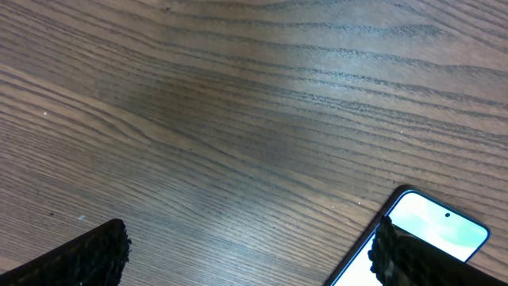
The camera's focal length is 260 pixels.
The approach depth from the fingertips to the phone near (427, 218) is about 7.0 cm.
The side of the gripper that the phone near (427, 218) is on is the right.
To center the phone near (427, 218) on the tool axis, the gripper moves 12.3 cm right and 5.6 cm down.
